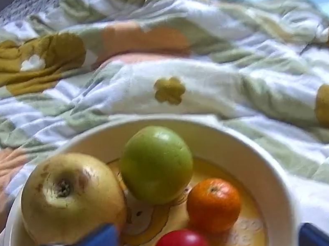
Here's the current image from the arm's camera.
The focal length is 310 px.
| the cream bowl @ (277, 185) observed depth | 0.21 metres |
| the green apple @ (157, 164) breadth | 0.05 metres |
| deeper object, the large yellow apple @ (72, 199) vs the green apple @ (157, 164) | the green apple |
